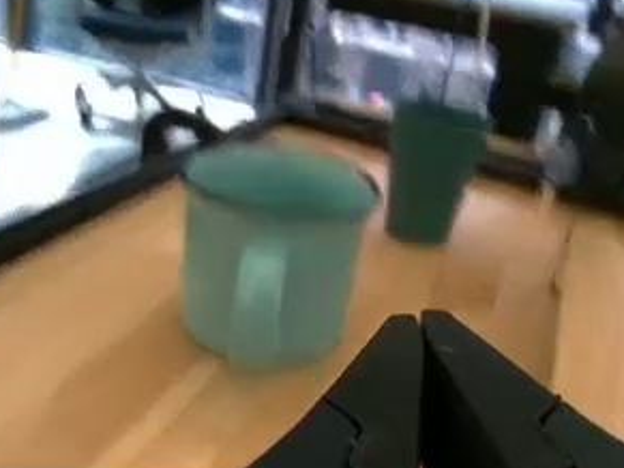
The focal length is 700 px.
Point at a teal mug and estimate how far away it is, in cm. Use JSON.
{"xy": [256, 323], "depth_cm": 32.7}
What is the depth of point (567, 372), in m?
0.354
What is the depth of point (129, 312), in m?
0.412
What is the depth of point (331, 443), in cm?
6.5
